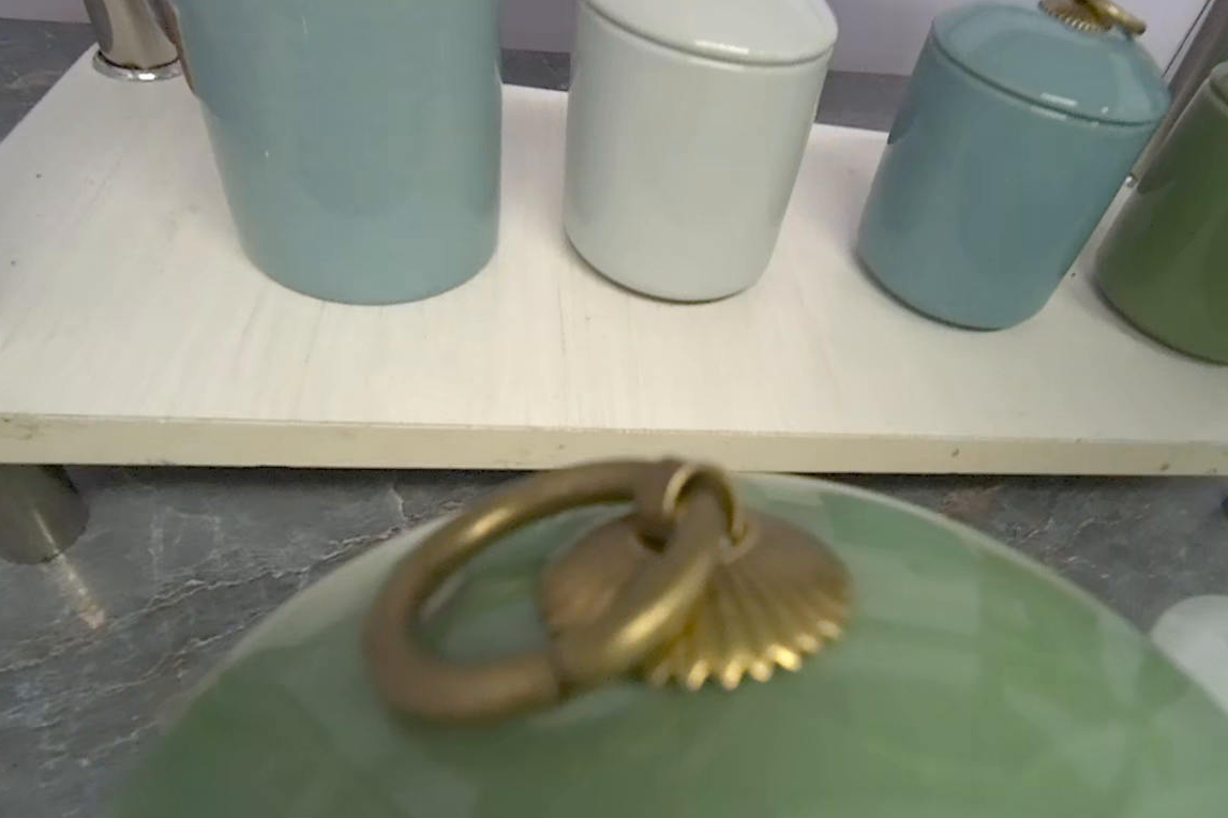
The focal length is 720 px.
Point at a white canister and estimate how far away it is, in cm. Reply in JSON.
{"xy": [701, 21], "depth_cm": 18.0}
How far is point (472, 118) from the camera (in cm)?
19.1
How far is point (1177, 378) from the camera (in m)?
0.263
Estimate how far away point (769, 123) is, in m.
0.197
